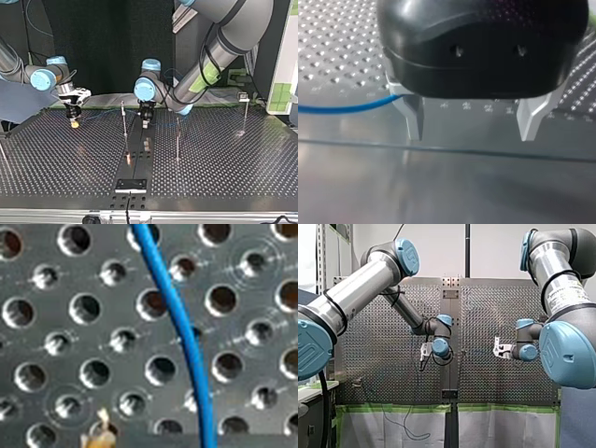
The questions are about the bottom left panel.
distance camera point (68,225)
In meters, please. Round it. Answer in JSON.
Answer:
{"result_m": 0.20}
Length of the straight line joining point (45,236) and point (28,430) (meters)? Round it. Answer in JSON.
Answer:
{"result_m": 0.06}
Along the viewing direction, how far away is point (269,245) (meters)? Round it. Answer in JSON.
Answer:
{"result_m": 0.19}
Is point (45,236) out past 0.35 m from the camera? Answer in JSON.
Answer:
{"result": false}
